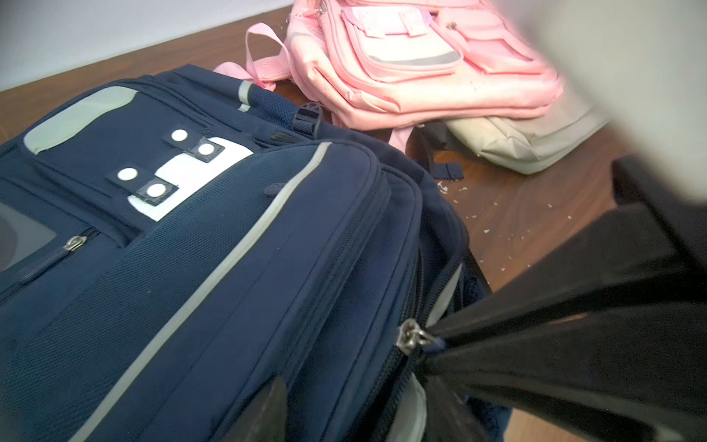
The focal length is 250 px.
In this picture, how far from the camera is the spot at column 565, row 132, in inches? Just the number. 12
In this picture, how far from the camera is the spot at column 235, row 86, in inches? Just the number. 10
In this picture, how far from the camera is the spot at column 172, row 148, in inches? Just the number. 9
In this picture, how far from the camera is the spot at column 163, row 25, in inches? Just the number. 15
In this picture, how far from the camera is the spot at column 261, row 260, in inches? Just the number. 4
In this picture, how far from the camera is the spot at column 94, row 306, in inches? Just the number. 5
